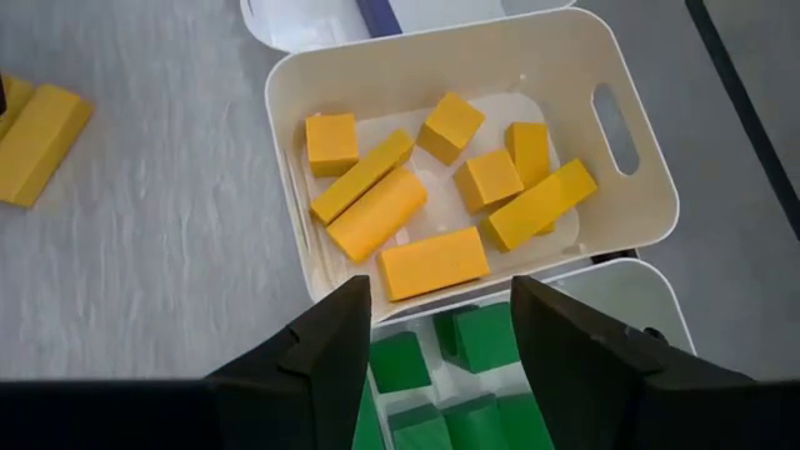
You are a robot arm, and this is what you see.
* **left or right the green bin seen at x=650, y=306:** right
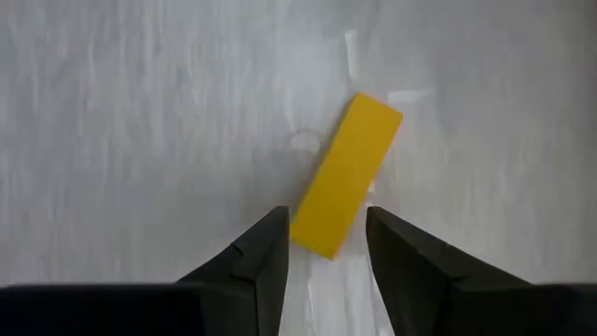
* **left or right the yellow bar block:** right
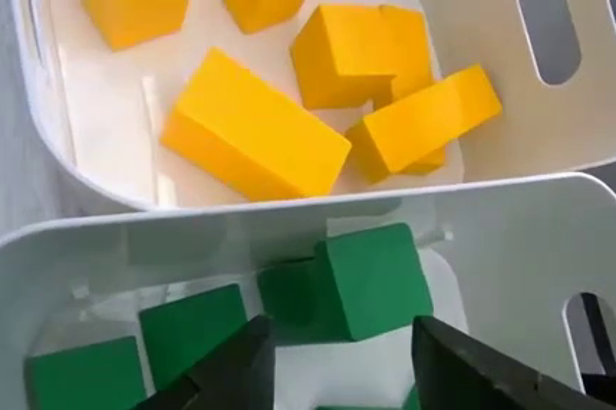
* **left or right the green bin seen at x=10, y=280:** left
